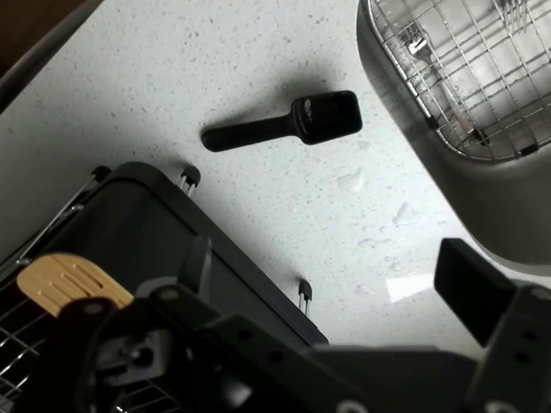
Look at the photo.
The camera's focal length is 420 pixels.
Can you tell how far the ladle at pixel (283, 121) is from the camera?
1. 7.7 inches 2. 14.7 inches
2.
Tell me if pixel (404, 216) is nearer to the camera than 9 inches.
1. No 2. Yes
1.
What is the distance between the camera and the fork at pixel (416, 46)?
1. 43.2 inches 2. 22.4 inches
2.
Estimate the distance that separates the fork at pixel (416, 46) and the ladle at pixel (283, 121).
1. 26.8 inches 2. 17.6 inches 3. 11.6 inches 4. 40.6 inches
3.
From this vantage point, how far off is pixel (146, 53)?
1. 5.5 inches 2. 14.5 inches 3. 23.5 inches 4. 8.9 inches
2.
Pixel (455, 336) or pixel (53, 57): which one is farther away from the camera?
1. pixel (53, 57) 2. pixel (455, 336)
2.
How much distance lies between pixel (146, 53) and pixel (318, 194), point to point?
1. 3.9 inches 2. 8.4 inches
2.
